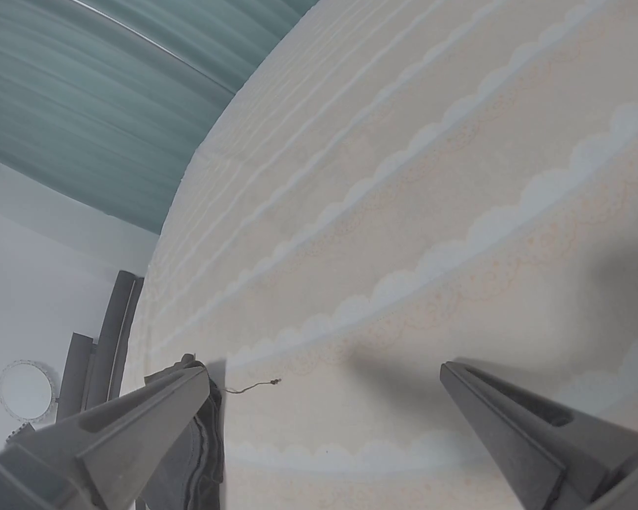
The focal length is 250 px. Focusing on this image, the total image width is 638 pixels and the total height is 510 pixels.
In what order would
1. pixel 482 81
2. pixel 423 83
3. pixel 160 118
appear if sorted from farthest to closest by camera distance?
pixel 160 118 → pixel 423 83 → pixel 482 81

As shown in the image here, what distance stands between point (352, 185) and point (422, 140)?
0.058 metres

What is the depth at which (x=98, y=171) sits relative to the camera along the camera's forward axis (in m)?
1.570

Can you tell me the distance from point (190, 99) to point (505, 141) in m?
1.762

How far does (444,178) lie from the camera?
0.409 ft

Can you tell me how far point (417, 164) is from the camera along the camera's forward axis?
14.1 centimetres

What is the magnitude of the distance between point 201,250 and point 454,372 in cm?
40.2

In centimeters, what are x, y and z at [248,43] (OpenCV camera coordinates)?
(-38.9, -116.4, 111.5)

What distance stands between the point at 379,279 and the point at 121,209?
8.448 ft

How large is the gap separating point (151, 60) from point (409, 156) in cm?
173.6

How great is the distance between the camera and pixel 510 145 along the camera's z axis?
0.331 feet

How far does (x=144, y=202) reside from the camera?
1.916m

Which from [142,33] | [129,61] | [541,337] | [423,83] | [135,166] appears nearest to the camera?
[541,337]

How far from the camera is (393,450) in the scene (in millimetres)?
95

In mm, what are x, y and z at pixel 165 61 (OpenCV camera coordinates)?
(-889, -1106, 1097)

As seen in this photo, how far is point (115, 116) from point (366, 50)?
1.881m

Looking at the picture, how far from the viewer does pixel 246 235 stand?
28.1 centimetres

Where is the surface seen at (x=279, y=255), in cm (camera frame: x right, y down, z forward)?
(-3.4, 0.1, 21.7)

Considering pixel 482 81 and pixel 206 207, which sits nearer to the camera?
pixel 482 81

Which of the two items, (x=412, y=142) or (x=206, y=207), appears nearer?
(x=412, y=142)

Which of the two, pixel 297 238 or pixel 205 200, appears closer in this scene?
pixel 297 238

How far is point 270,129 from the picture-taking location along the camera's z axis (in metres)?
0.372

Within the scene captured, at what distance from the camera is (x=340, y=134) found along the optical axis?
217 millimetres
